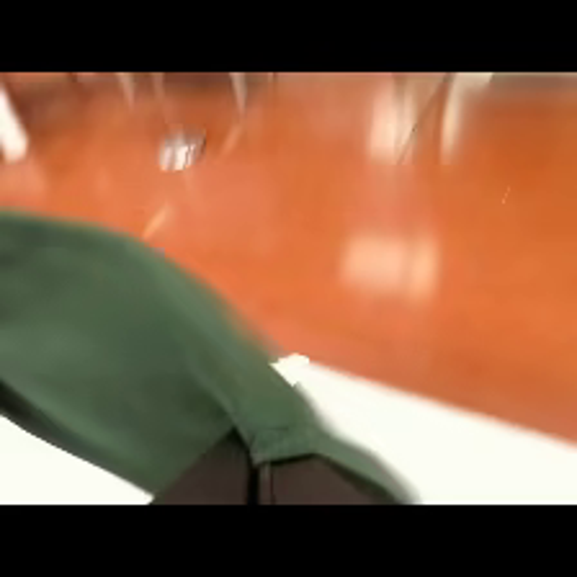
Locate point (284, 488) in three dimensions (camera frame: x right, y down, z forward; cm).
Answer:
(0.8, 4.2, 14.6)

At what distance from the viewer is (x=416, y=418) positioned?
777 mm

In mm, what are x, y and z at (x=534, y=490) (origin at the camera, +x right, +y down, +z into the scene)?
(330, 198, 690)

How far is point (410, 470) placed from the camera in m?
0.73

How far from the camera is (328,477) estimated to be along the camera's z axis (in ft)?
0.48

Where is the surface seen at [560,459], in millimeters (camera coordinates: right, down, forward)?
(368, 166, 706)

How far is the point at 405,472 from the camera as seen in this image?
73.4 centimetres

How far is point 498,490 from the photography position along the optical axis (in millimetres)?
699

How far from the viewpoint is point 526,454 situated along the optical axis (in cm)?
71.8

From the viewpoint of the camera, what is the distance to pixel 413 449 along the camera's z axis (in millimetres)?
750

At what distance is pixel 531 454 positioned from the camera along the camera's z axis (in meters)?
0.72

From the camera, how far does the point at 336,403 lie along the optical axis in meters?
0.81
